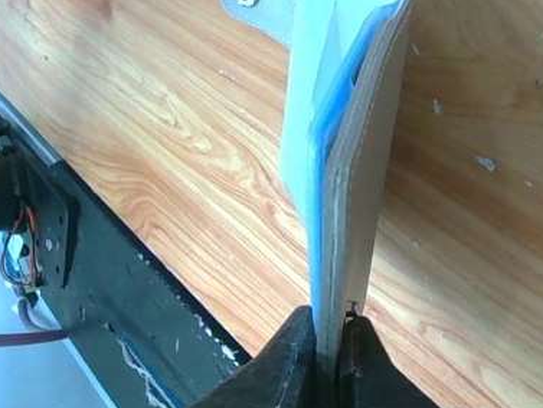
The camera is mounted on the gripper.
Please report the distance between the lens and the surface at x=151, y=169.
The camera is 36.1 cm from the surface at x=151, y=169.
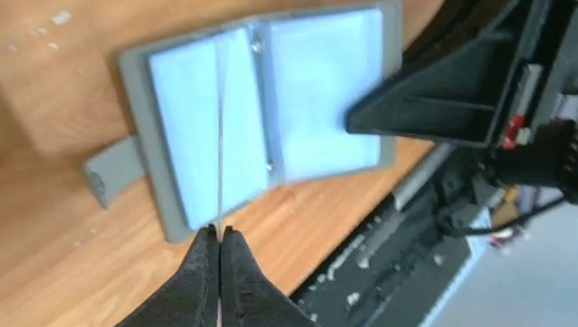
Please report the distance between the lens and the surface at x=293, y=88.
The camera is 28.9 cm from the surface at x=293, y=88.
